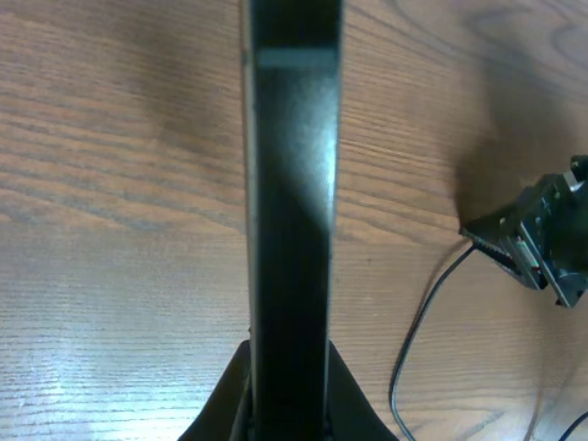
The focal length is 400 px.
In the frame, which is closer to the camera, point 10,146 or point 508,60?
point 10,146

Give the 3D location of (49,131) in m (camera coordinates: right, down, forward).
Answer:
(-0.173, -0.063, 0.280)

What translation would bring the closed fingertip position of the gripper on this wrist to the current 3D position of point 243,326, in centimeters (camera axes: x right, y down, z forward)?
(-4.2, 5.4, 23.5)

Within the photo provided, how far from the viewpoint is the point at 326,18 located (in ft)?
0.152

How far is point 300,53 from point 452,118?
41.4cm

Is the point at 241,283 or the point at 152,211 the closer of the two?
the point at 152,211

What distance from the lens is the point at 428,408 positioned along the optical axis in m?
0.399

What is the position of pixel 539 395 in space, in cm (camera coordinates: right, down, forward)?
(28.8, 20.5, 45.9)

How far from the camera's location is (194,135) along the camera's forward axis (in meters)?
0.317

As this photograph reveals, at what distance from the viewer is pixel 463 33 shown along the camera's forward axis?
1.394 feet

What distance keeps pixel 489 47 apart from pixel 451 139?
122 mm

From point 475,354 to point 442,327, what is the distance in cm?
5.6

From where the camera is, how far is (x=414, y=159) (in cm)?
39.7

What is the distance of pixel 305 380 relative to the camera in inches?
2.48

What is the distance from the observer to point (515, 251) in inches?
12.96

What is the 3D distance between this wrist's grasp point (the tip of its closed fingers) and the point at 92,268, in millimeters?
243

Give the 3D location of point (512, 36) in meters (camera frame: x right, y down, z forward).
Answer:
(0.252, -0.212, 0.452)

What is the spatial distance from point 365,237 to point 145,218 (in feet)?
0.640

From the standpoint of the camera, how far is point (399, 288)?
38.8 centimetres

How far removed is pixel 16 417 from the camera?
0.887 feet

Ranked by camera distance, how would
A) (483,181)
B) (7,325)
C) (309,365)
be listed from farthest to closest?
(483,181), (7,325), (309,365)

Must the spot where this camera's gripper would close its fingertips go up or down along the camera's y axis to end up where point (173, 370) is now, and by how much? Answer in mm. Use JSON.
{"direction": "down", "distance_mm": 83}

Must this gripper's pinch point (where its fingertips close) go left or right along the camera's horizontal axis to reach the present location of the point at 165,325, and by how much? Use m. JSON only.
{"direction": "left", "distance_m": 0.098}

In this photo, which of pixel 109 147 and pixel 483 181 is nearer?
pixel 109 147

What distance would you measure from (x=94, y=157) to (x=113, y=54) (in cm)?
7.9

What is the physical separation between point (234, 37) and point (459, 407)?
0.424 metres

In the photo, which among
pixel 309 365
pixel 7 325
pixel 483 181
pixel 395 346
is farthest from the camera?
pixel 483 181
